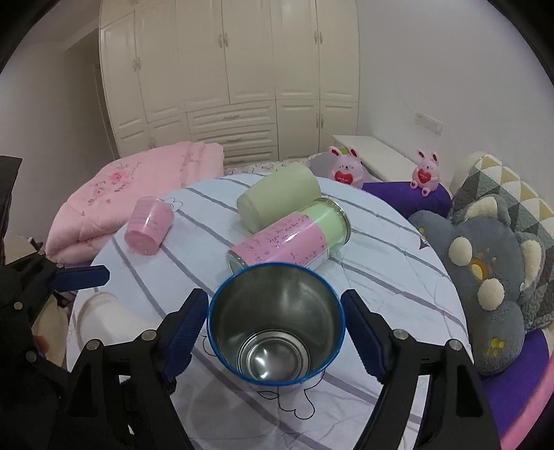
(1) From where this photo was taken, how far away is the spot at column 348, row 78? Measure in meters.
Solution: 1.441 meters from the camera.
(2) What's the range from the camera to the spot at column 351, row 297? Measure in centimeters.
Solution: That's 10.3 centimeters.
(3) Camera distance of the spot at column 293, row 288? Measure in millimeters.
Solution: The depth is 118 millimeters.
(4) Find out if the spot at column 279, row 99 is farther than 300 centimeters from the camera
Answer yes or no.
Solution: no
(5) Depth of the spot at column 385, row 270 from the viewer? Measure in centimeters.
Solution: I'd say 23.7 centimeters.
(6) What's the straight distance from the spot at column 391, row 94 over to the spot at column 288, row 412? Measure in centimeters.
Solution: I get 177.6 centimeters.
